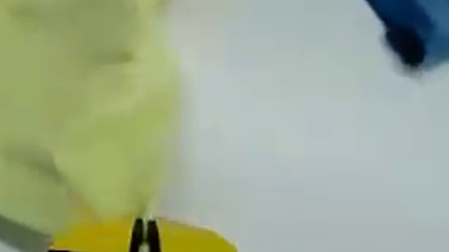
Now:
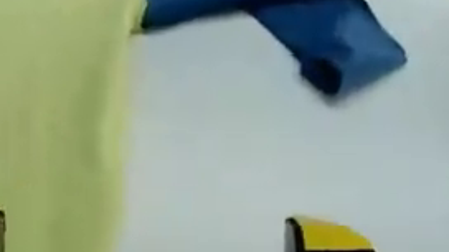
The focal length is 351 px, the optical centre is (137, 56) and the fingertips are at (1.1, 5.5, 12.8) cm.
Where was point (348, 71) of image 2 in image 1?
[429, 44]
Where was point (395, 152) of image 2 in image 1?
out of view
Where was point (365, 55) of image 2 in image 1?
[445, 30]
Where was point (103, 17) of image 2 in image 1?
out of view
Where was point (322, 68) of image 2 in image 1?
[405, 35]
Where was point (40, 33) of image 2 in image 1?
out of view
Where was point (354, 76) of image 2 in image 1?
[434, 50]
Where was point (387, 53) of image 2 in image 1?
out of view
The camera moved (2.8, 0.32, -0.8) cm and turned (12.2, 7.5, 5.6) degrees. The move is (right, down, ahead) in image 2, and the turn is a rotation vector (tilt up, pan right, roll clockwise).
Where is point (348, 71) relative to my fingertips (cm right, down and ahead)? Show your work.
In image 1: (429, 44)
Lens distortion: too large to triangulate
Estimated depth ≈ 20.2 cm
Right of the camera ≈ 13.9 cm
Down from the camera ≈ 1.0 cm
Offset = (right, down, depth) - fingertips = (13.9, 1.0, 20.2) - (1.1, 5.5, 12.8) = (12.8, -4.5, 7.4) cm
If I closed now, would that point be between the fingertips? no
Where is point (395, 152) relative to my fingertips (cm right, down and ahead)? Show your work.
In image 1: out of view, so can't triangulate
Estimated depth ≈ 17.2 cm
Right of the camera ≈ 16.3 cm
Down from the camera ≈ 6.1 cm
Offset = (right, down, depth) - fingertips = (16.3, 6.1, 17.2) - (1.1, 5.5, 12.8) = (15.2, 0.6, 4.4) cm
If I closed now, would that point be between the fingertips? no
